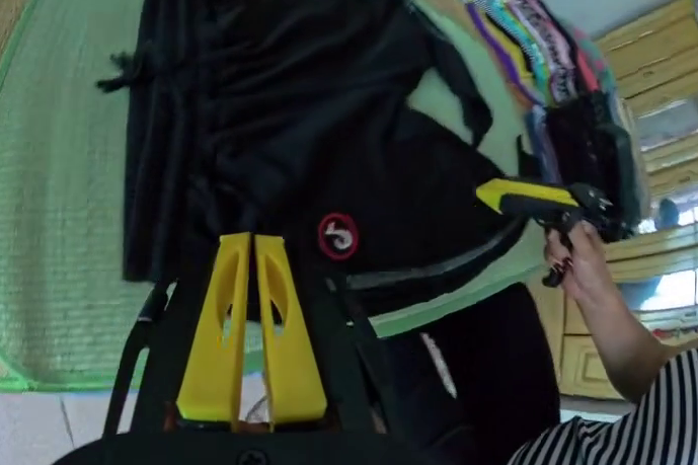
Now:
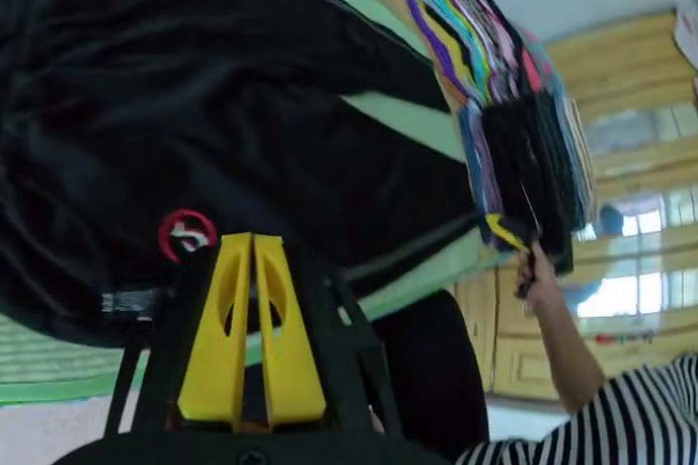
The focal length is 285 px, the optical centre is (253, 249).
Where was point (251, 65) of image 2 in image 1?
[374, 89]
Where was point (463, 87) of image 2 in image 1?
[528, 92]
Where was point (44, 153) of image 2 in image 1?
[231, 164]
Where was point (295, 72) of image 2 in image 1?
[404, 93]
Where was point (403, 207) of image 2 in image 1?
[492, 211]
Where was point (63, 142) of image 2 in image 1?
[246, 155]
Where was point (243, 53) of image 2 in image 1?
[366, 78]
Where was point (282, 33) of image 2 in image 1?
[388, 57]
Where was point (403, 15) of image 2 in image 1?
[467, 25]
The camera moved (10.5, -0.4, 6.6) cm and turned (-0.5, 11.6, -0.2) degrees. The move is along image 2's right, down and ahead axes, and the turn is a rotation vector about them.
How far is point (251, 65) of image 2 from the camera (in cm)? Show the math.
In image 1: (374, 89)
Lens distortion: too large to triangulate
Depth by eye ≈ 31.9 cm
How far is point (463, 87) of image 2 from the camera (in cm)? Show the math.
In image 1: (528, 92)
Lens distortion: too large to triangulate
Depth by eye ≈ 74.2 cm
